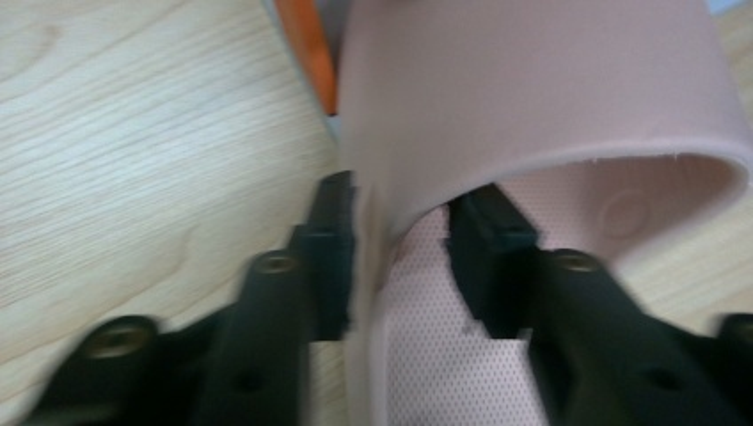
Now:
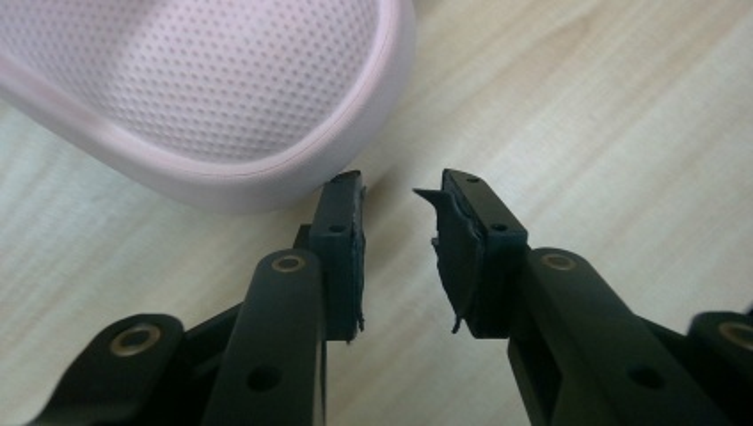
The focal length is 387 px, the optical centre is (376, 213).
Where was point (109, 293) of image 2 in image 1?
[417, 379]
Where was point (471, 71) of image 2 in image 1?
[706, 290]
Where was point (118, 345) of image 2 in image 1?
on the gripper
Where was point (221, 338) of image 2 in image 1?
on the gripper
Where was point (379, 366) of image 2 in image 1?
out of view
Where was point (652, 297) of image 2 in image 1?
out of view
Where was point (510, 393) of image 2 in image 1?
out of view
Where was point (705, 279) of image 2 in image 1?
out of view
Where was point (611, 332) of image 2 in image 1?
on the gripper
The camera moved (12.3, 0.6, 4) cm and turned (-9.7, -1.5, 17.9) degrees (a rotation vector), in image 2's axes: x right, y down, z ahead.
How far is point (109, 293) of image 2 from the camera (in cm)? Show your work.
In image 1: (417, 379)
Lens distortion: small
Corrected for the turn = (417, 379) rotated by (9.7, 1.5, -17.9) degrees = (462, 287)
Shift in x = 462 - 109 = 353 px
Pixels from centre = 462 - 376 = 86 px
Depth = (focal length * move right - pixels from centre * move ahead) / shift = (387 * 12.3 - 86 * 4) / 353 = (4760.1 - 344) / 353 = 4416.1 / 353 = 12.5 cm
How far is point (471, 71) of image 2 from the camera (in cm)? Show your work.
In image 1: (706, 290)
Lens distortion: small
Corrected for the turn = (706, 290) rotated by (9.7, 1.5, -17.9) degrees = (723, 117)
Shift in x = 723 - 471 = 252 px
Pixels from centre = 723 - 376 = 347 px
Depth = (focal length * move right - pixels from centre * move ahead) / shift = (387 * 12.3 - 347 * 4) / 252 = (4760.1 - 1388) / 252 = 3372.1 / 252 = 13.4 cm
